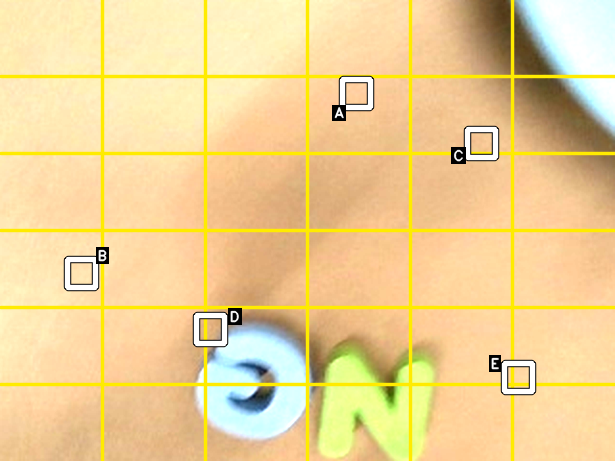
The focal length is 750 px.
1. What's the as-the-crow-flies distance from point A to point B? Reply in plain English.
~0.092 meters
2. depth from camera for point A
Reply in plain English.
About 0.201 meters from the camera.
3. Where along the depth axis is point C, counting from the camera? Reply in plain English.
The camera is 0.204 meters from point C.
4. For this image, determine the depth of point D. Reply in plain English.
About 0.217 meters from the camera.
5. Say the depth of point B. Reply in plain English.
Roughly 0.212 meters.
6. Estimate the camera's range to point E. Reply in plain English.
Estimated at 0.222 meters.
